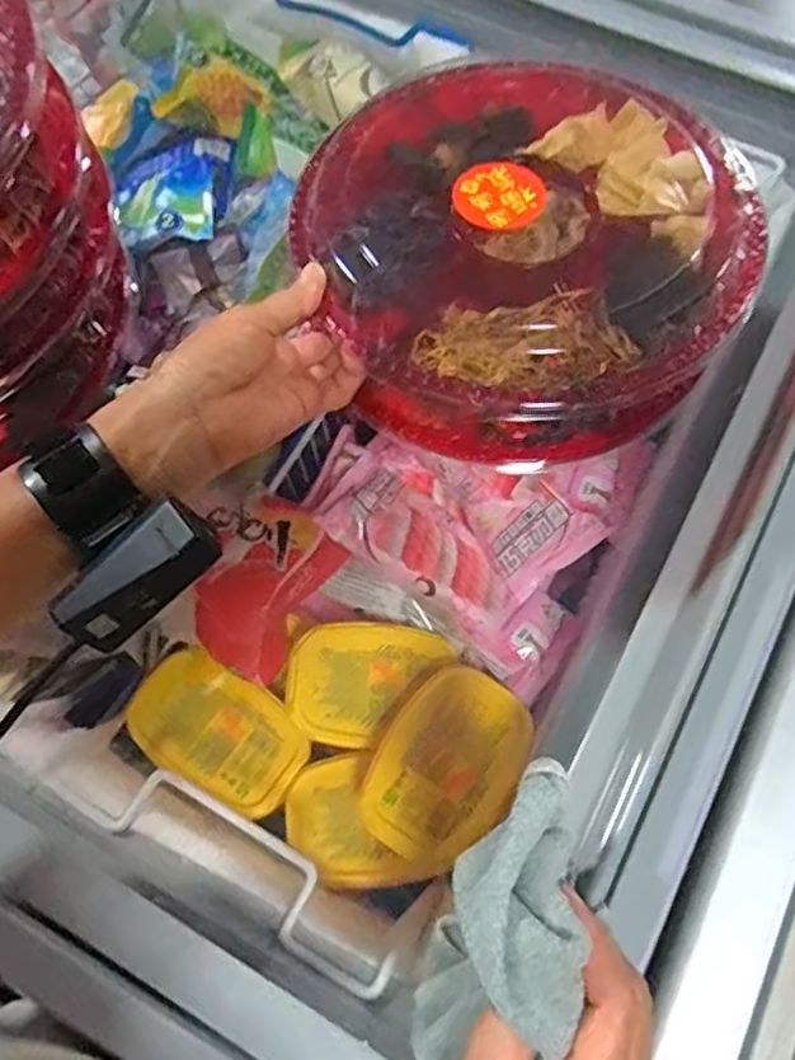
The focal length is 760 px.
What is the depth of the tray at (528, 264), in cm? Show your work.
Opposite edges: (288, 243), (769, 243)
True size ≈ 28.3 cm
Size in pixels = 769 − 288 = 481 px
Depth = focal length × true size / size in pixels = 760 × 28.3 / 481 = 44.7 cm
